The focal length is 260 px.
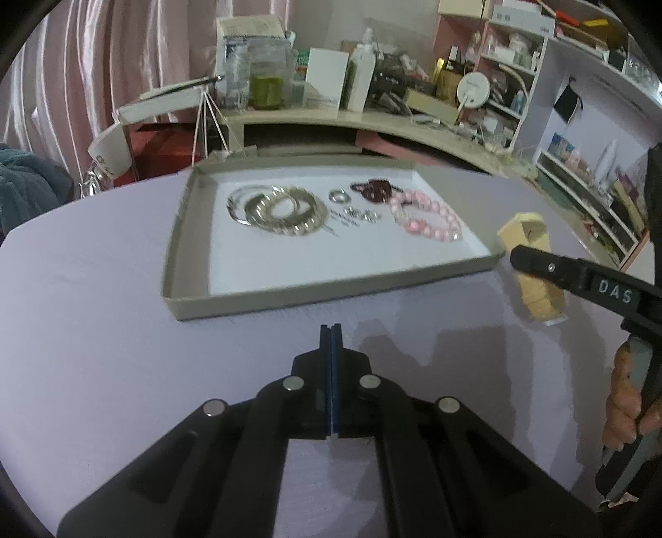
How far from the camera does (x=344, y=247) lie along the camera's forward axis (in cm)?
22.3

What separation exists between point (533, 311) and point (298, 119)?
24.07 inches

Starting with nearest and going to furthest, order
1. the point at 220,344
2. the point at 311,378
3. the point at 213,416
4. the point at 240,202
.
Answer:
the point at 213,416
the point at 311,378
the point at 220,344
the point at 240,202

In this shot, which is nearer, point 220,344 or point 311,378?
point 311,378

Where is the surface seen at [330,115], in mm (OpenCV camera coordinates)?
(0, -418, 592)

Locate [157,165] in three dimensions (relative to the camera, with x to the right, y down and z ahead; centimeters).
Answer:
(-41.6, -25.3, 46.8)

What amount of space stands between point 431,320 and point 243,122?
1.863 ft

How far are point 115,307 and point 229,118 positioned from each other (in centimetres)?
50.7

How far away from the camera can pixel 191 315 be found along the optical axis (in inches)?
5.90

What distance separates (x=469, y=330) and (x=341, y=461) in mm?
140

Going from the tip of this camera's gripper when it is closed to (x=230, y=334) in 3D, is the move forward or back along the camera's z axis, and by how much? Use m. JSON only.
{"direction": "forward", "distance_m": 0.023}

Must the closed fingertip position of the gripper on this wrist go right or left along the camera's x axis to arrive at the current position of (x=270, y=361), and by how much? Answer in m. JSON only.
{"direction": "left", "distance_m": 0.037}

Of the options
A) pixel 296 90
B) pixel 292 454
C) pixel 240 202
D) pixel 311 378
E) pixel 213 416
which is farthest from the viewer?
pixel 296 90

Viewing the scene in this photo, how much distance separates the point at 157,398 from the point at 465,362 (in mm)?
212

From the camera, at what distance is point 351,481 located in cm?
10.4

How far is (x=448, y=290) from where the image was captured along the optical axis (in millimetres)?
208

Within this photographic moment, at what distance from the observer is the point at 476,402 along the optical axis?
141 mm

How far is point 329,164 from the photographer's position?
299 mm

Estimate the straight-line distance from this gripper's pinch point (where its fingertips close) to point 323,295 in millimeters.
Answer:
48

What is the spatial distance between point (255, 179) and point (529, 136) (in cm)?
99.4

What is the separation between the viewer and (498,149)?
68.9 cm

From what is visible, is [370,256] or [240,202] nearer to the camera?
[370,256]

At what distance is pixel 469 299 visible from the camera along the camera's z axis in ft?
0.672

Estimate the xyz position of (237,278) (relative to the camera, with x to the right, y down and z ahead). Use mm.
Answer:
(-71, 6, 185)

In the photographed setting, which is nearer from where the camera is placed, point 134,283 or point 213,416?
point 213,416

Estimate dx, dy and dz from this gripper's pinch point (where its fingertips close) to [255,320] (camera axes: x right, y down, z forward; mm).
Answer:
(-50, -1, 33)

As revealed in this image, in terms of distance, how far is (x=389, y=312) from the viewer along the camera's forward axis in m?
0.184
